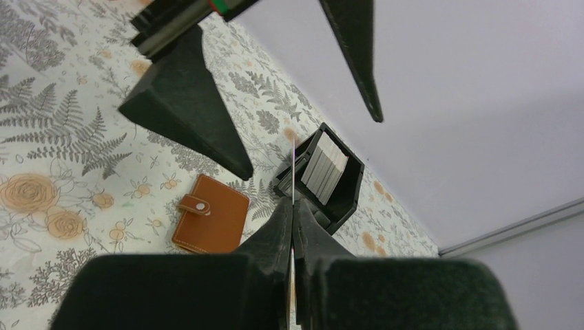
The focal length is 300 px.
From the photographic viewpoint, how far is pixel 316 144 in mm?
496

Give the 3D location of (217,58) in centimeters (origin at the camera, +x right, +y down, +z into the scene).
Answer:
(-15.0, -21.4, 57.8)

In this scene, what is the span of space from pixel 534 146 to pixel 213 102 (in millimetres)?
738

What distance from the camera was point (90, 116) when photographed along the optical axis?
0.339m

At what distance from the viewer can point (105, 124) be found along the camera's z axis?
34.8 centimetres

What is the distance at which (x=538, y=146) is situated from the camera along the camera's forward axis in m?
0.643

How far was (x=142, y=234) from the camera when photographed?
311mm

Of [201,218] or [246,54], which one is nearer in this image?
[201,218]

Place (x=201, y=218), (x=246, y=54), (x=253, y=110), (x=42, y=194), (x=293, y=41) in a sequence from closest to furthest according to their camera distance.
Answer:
(x=42, y=194)
(x=201, y=218)
(x=253, y=110)
(x=246, y=54)
(x=293, y=41)

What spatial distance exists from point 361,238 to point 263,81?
0.390 meters

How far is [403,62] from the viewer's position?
2.163 feet

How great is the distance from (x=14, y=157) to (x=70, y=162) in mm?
42

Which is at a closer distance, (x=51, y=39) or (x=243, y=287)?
(x=243, y=287)

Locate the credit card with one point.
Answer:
(293,168)

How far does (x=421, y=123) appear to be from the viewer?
0.708m

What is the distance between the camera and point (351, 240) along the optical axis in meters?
0.560

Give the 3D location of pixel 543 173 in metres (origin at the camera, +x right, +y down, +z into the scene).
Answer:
(0.561, 0.012, 0.664)

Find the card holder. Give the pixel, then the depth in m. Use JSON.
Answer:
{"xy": [209, 223], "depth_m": 0.356}

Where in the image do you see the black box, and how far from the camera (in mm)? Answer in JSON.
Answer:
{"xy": [351, 189], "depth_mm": 521}

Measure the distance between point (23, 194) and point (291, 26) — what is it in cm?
62.2
